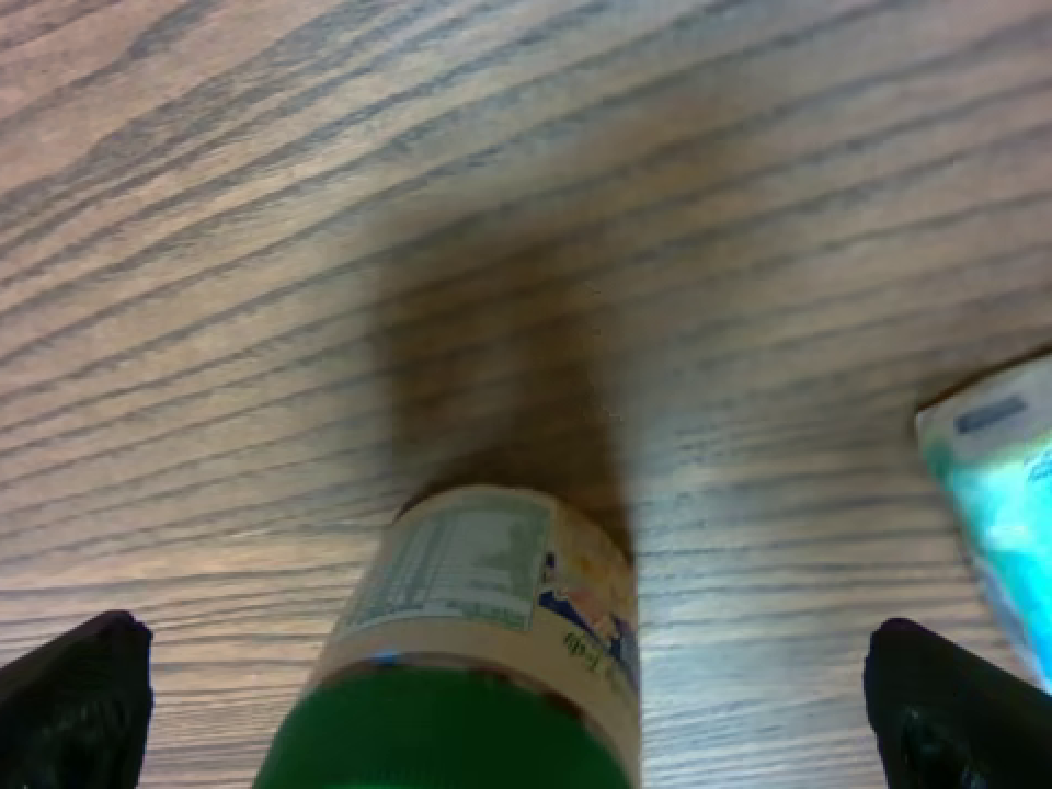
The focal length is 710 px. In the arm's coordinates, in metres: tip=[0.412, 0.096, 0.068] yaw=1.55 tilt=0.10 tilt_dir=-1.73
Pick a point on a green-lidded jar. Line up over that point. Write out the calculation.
Green-lidded jar: at (472, 693)
Spot straight below the gripper: (562, 414)
Error right in the image ≈ -0.009 m
Error up in the image ≈ -0.017 m
Image right, in the arm's axes = (cos(yaw), sin(yaw)) = (cos(1.55), sin(1.55)) = (0.021, 1.000)
Image up, in the arm's axes = (-sin(yaw), cos(yaw)) = (-1.000, 0.021)
Move = error right × image right + error up × image up = -0.009 × (0.021, 1.000) + (-0.017) × (-1.000, 0.021) = (0.017, -0.009) m
Target = tip + move = (0.412, 0.096) + (0.017, -0.009) = (0.429, 0.087) m
Distance to move = √(0.017² + (-0.009)²) = 0.019 m
Lined up before the move (within 0.02 m)? 0.019 < 0.02, so yes
